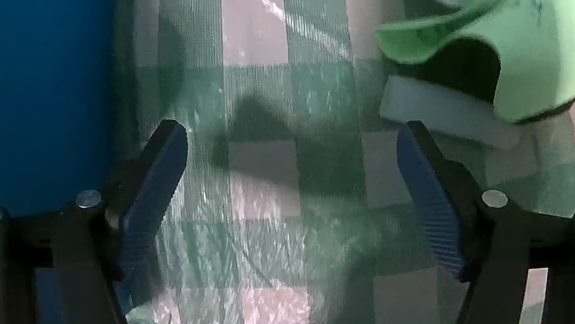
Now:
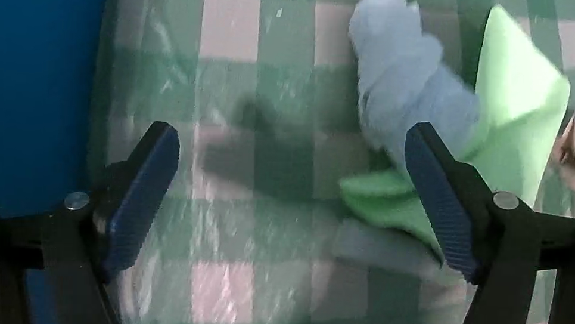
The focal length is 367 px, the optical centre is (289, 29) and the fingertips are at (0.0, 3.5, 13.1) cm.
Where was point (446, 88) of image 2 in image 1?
out of view
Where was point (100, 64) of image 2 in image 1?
out of view
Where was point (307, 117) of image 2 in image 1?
out of view
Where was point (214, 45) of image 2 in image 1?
out of view
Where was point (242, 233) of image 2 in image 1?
[281, 96]
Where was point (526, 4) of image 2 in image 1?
out of view
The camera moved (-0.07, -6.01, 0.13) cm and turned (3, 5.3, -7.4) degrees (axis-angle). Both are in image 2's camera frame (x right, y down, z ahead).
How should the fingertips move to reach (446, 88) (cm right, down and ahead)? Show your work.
Same point in image 1: out of view, so can't triangulate
Estimated depth ≈ 14.6 cm
Right of the camera ≈ 6.7 cm
Down from the camera ≈ 2.6 cm
From the fingertips = (right, down, depth) - fingertips = (6.7, 2.6, 14.6) - (0.0, 3.5, 13.1) = (6.7, -0.9, 1.5) cm
Is that point where the fingertips would close? no
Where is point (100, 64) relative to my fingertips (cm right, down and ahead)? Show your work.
Same point in image 1: out of view, so can't triangulate
Estimated depth ≈ 16.8 cm
Right of the camera ≈ -9.6 cm
Down from the camera ≈ 1.8 cm
From the fingertips = (right, down, depth) - fingertips = (-9.6, 1.8, 16.8) - (0.0, 3.5, 13.1) = (-9.6, -1.7, 3.7) cm
Is that point where the fingertips would close? no
